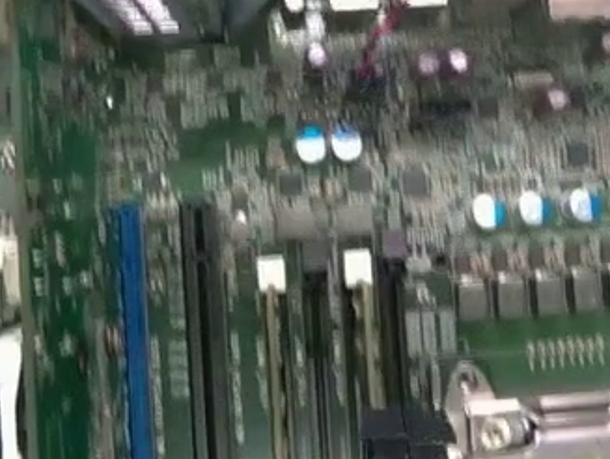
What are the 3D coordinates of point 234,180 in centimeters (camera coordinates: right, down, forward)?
(-1.9, -1.3, 20.0)

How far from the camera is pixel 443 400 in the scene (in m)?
0.200

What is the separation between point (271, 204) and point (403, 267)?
0.128 feet

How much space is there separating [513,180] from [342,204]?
4.8 centimetres

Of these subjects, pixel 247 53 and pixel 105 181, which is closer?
pixel 105 181

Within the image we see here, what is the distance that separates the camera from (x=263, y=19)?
0.652 feet

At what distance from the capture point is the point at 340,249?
193 millimetres

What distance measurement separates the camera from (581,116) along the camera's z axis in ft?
0.655

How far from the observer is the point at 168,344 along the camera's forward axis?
20.0 centimetres

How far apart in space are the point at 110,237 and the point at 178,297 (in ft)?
0.089

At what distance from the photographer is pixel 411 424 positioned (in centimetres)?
15.7

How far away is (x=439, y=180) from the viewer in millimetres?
200

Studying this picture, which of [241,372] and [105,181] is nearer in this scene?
[105,181]

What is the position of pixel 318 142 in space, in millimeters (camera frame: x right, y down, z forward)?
(4, -23, 192)

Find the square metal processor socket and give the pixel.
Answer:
(584, 418)

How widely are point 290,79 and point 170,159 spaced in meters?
0.039

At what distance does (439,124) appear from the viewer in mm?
199
